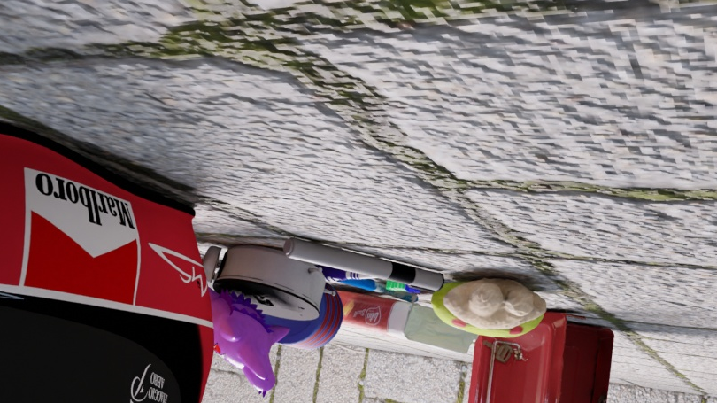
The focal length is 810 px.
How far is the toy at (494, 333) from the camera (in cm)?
64.8
